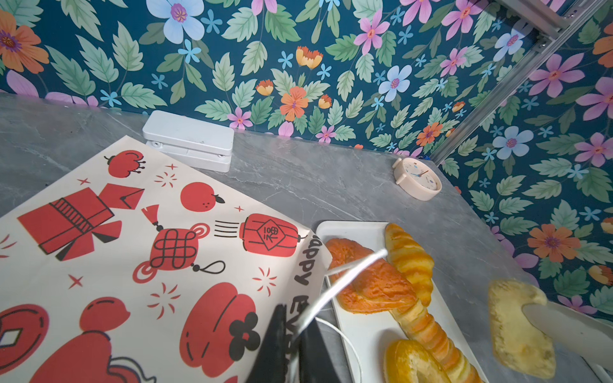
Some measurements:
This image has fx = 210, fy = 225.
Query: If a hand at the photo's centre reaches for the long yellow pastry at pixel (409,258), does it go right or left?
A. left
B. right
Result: B.
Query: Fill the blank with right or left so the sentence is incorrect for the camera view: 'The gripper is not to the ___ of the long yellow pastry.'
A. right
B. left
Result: B.
